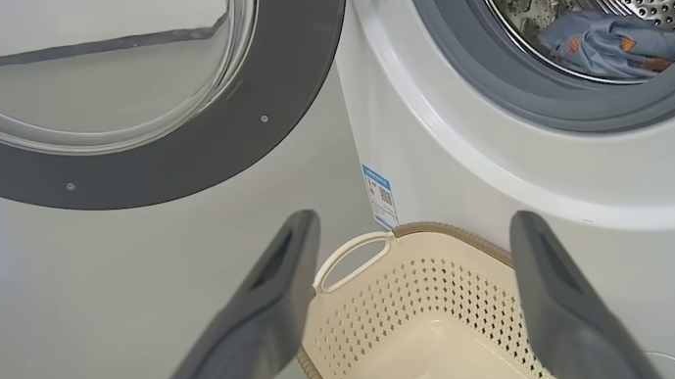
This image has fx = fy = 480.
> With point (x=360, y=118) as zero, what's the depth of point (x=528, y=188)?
approx. -184 millimeters
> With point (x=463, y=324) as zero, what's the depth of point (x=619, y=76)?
approx. -194 millimeters
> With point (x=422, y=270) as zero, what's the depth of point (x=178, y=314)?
approx. 135 millimeters
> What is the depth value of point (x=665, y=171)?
approx. 314 millimeters
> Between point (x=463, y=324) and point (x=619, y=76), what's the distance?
approx. 343 millimeters
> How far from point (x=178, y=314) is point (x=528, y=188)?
approx. 520 millimeters
